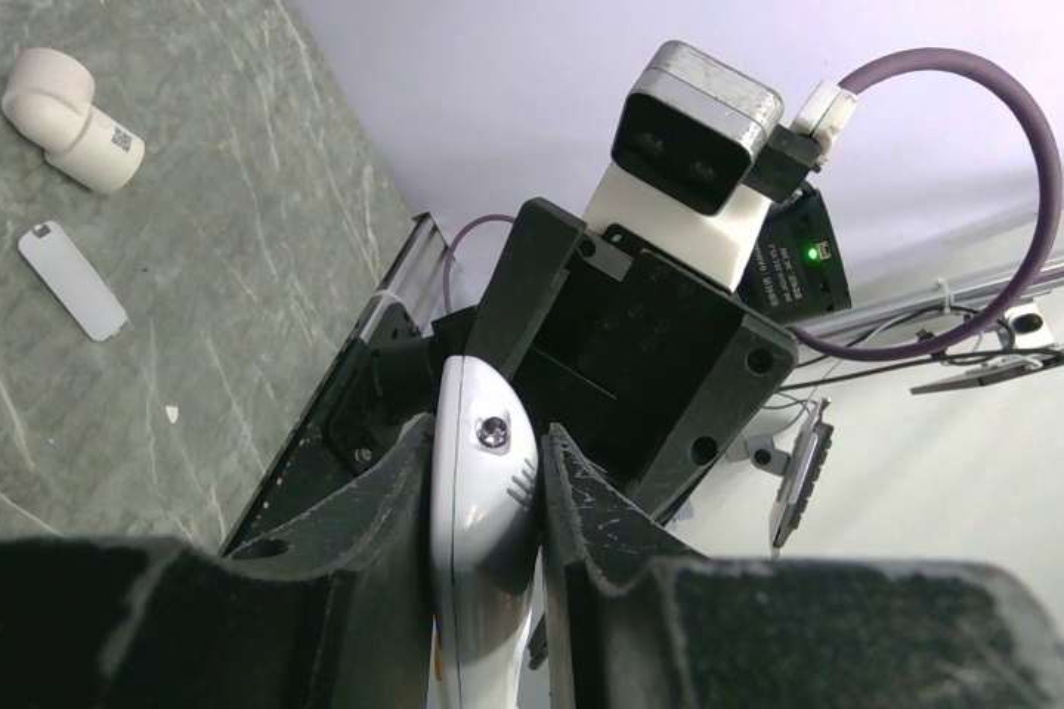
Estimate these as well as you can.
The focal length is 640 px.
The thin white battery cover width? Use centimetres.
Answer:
2.4 cm
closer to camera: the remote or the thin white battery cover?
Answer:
The remote
